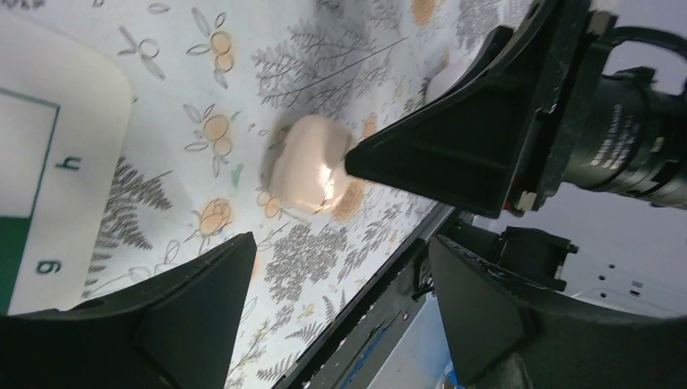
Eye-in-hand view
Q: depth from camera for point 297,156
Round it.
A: It's roughly 0.19 meters from the lens.
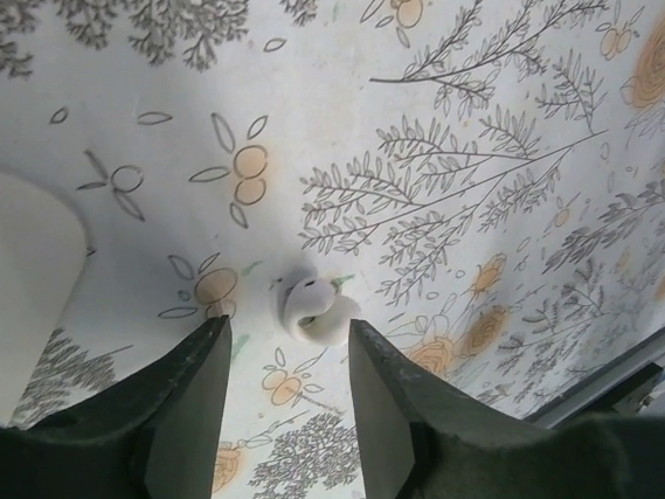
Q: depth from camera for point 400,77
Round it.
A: It's roughly 0.14 meters from the lens.
